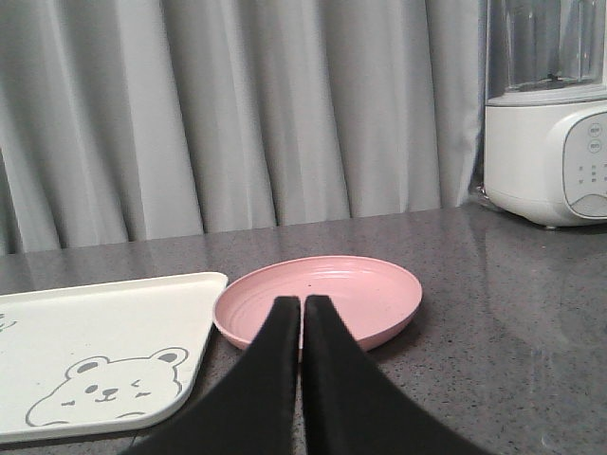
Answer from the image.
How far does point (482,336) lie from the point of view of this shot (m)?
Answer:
About 0.402 m.
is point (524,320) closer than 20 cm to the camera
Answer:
no
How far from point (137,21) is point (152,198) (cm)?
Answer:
Best guess: 28.2 cm.
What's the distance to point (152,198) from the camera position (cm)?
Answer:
Approximately 80.8 cm.
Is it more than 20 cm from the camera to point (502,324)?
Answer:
yes
